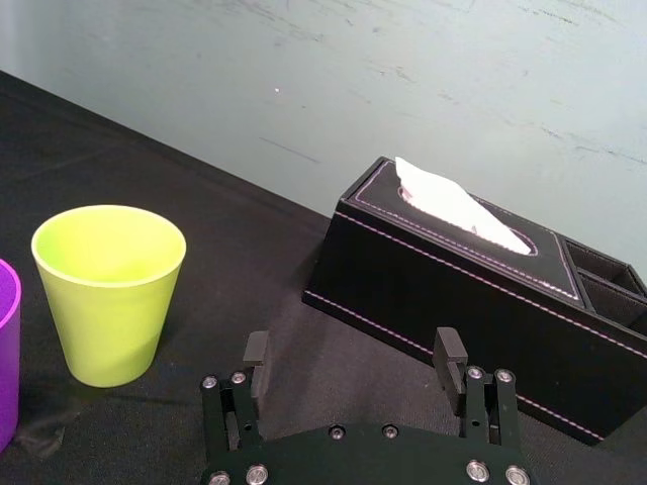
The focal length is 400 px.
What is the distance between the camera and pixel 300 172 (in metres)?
0.71

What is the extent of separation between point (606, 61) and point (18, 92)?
717 millimetres

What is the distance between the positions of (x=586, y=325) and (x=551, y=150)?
1.316 ft

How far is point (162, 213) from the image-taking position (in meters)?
0.35

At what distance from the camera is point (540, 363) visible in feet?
0.88

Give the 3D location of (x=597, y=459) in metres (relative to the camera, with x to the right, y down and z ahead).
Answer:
(0.189, 0.147, 0.276)

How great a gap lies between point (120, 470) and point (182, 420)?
0.116ft

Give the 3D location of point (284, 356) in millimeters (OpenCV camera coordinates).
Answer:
(-29, 72, 267)

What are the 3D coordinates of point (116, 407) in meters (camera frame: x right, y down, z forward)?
(-0.109, 0.082, 0.204)

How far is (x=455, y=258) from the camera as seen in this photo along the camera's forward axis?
255 millimetres

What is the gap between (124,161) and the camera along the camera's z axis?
0.41m

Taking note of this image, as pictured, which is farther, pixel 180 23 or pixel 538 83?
pixel 180 23

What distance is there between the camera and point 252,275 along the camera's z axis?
32.5 centimetres

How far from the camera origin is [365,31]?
57.8 cm

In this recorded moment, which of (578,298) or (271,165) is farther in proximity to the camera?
(271,165)

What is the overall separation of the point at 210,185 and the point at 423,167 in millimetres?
354

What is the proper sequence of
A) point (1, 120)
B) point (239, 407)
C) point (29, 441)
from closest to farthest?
point (239, 407), point (29, 441), point (1, 120)

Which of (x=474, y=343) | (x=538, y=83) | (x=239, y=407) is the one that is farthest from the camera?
(x=538, y=83)

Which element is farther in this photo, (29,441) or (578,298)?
(578,298)

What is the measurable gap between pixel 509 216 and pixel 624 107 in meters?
0.33

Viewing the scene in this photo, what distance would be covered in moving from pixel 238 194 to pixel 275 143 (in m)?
0.31

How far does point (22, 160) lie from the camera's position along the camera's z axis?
14.07 inches

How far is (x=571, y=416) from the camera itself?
277mm
